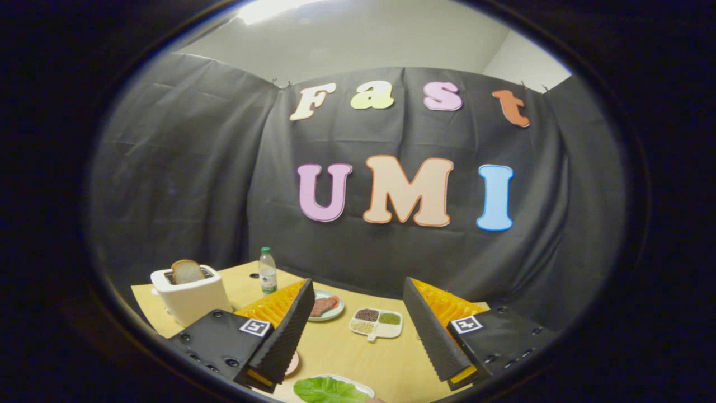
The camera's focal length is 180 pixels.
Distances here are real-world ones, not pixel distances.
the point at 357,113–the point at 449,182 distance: 54.8 centimetres
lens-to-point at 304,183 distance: 83.2 centimetres
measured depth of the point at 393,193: 69.6 centimetres
